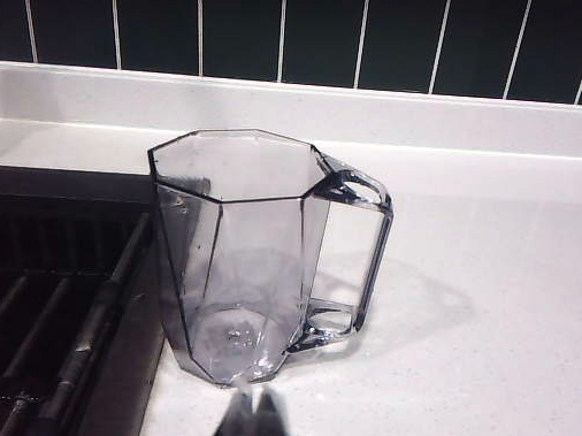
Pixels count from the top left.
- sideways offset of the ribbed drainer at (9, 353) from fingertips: 183 mm left
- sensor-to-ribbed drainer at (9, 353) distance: 338 mm
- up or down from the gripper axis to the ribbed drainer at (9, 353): down
